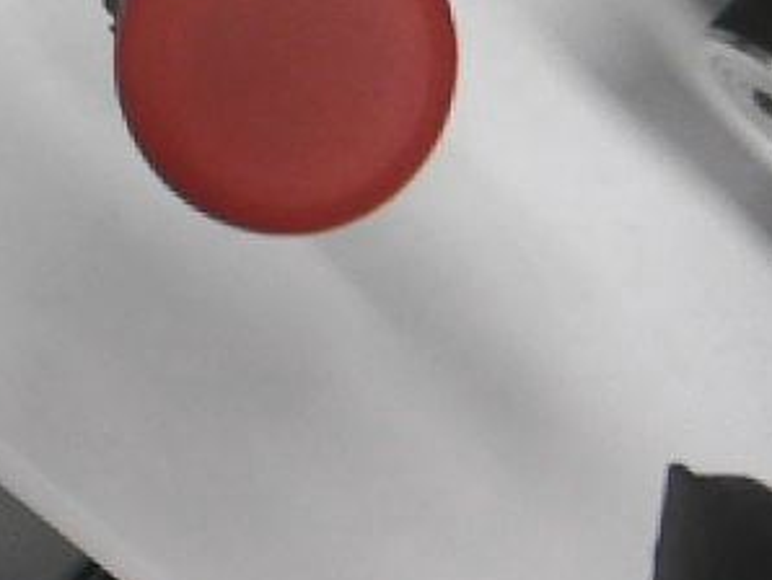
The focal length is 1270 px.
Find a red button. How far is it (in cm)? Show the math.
Pixel: (286, 37)
Opposite edges: (117, 56), (454, 56)
Size in pixels = 454 − 117 = 337 px
Actual size ≈ 3.7 cm
Depth = focal length × actual size / size in pixels = 1270 × 3.7 / 337 = 13.9 cm
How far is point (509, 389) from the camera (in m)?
0.23
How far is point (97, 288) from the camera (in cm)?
21.5
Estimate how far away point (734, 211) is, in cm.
22.4
